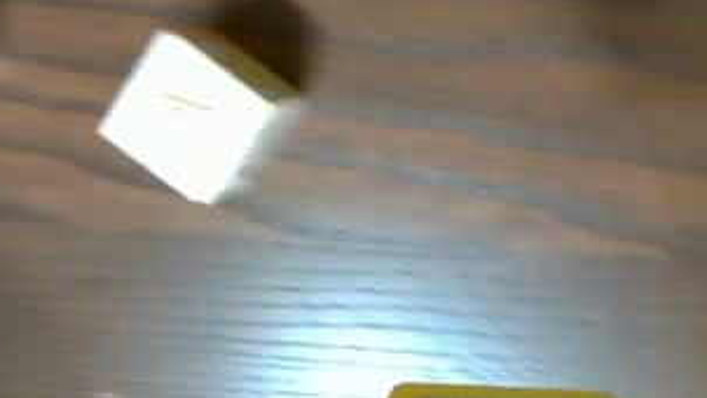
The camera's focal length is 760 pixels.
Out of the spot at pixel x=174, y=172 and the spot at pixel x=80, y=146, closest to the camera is the spot at pixel x=174, y=172.
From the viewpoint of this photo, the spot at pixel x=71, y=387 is 0.245 m away.
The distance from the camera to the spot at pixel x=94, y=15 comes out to 0.220 m.
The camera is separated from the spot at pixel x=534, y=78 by 0.195 m.
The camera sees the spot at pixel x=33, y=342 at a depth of 0.245 m.
